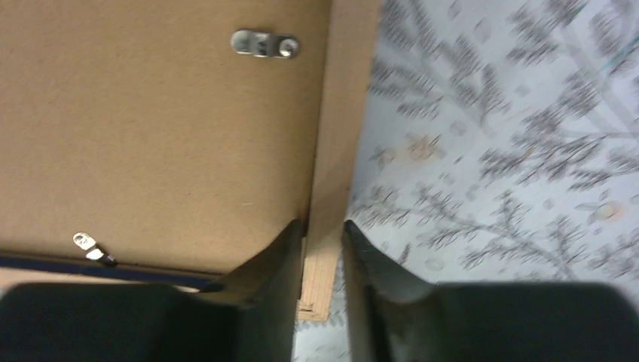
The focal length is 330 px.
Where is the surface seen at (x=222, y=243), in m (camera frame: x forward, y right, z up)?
(0.161, -0.049, -0.029)

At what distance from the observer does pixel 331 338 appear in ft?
0.67

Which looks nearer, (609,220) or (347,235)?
(347,235)

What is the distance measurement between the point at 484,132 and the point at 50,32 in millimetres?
173

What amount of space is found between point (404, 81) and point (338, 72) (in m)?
0.03

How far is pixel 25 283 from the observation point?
0.113 ft

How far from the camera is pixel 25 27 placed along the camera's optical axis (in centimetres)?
12.0

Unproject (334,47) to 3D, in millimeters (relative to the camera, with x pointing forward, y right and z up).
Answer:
(115, 4, 48)

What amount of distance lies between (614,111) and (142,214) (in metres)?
0.21

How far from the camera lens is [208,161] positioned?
14.3 centimetres

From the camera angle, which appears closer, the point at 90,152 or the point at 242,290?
the point at 242,290

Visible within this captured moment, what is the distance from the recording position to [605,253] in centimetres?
16.3

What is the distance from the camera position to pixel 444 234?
161 mm

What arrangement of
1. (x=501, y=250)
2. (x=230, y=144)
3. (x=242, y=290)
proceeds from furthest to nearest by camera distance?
(x=501, y=250)
(x=230, y=144)
(x=242, y=290)

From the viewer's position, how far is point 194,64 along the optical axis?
0.407ft

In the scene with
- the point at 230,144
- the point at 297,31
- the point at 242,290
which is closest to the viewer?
the point at 242,290

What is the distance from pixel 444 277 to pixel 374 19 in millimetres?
133

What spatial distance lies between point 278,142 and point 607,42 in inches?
5.04

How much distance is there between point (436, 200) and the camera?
0.15 meters

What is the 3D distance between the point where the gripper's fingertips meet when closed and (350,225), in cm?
2.5

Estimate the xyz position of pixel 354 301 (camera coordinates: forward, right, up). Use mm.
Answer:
(94, 9, -34)

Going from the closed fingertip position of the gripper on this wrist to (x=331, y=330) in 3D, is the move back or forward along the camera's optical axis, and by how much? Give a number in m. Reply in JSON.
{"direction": "forward", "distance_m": 0.050}

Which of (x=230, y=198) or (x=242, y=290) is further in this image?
(x=230, y=198)

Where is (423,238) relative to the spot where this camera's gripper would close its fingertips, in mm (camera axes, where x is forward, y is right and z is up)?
(13, 51, -9)

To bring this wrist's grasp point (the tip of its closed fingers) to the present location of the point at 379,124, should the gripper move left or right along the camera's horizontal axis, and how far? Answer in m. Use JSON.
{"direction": "right", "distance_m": 0.024}

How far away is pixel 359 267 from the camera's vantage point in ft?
0.29

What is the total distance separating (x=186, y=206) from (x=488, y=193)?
14.0cm
